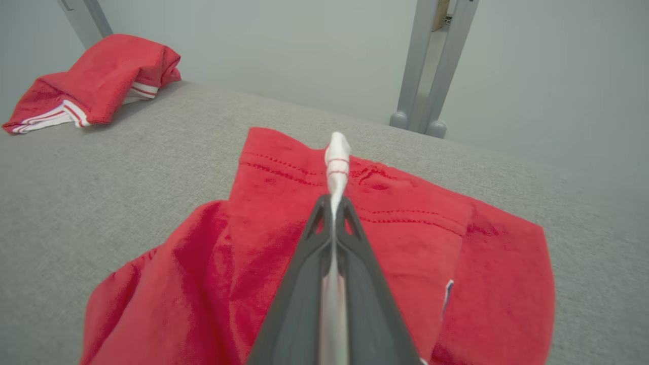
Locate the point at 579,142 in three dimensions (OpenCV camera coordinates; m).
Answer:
(0.498, -0.077, 0.470)

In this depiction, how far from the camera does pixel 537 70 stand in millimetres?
428

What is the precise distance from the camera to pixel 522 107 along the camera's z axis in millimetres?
475

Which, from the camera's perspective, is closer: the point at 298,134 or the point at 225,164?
the point at 225,164

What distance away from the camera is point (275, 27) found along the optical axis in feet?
1.89

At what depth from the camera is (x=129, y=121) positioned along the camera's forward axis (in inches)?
12.36

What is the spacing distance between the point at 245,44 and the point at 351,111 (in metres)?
0.33

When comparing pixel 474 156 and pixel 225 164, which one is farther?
pixel 474 156

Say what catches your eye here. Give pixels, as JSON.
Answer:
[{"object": "garment", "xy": [405, 243]}]

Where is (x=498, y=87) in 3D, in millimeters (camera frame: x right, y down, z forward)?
(332, -180, 471)

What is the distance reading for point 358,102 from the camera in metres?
0.62

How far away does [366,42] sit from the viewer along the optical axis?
0.52 meters

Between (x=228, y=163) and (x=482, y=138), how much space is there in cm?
53.7

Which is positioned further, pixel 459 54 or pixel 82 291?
pixel 459 54

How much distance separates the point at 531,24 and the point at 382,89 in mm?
275

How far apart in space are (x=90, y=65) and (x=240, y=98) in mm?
220

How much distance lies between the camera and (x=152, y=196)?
21.9 centimetres

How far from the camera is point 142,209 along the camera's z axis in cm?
20.9
